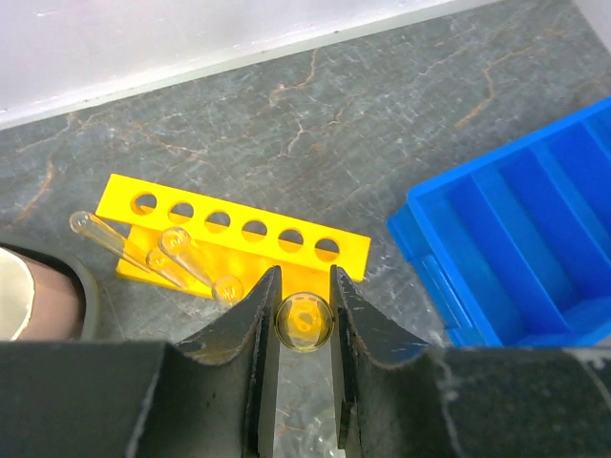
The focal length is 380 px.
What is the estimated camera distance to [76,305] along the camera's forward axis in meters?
0.319

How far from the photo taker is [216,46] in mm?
457

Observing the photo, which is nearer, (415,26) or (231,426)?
(231,426)

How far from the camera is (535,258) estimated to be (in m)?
0.430

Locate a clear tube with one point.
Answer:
[304, 322]

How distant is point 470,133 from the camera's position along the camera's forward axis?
18.81 inches

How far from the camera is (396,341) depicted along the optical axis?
0.256 ft

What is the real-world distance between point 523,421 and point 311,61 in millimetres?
509

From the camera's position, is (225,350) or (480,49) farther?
(480,49)

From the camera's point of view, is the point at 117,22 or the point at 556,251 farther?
the point at 556,251

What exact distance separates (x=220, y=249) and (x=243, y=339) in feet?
1.007

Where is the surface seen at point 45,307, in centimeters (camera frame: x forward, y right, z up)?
(27.4, -19.7, -5.7)

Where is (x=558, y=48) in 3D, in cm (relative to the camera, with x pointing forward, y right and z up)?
(53.8, 36.1, 26.5)

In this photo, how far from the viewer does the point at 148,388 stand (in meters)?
0.037

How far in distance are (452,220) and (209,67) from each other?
1.145ft

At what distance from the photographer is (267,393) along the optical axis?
10.5 centimetres

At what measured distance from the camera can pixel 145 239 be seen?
0.372 meters

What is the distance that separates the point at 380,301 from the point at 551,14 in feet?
1.692

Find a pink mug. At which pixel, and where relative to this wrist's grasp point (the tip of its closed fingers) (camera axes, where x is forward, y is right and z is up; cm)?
(38,297), offset (11.7, -19.4, -2.9)
